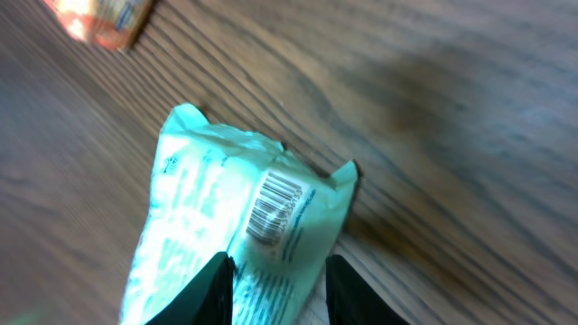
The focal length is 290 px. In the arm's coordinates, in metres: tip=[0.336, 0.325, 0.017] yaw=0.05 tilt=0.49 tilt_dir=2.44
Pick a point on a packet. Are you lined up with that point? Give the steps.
Packet: pixel (241, 202)
Going straight down, the gripper lands at: (293, 260)
Offset right in the image ≈ -0.016 m
Offset up in the image ≈ 0.020 m
Image right, in the arm's axes = (cos(yaw), sin(yaw)) = (cos(0.05), sin(0.05)) = (0.999, 0.050)
Image up, in the arm's axes = (-sin(yaw), cos(yaw)) = (-0.050, 0.999)
Move = offset right × image right + offset up × image up = -0.016 × (0.999, 0.050) + 0.020 × (-0.050, 0.999) = (-0.017, 0.019) m
Goal = tip + move = (0.336, 0.325) + (-0.017, 0.019) = (0.319, 0.344) m
Length of the move = √((-0.017)² + 0.019²) = 0.025 m
Lined up (within 0.02 m)? 0.025 ≥ 0.02, so no
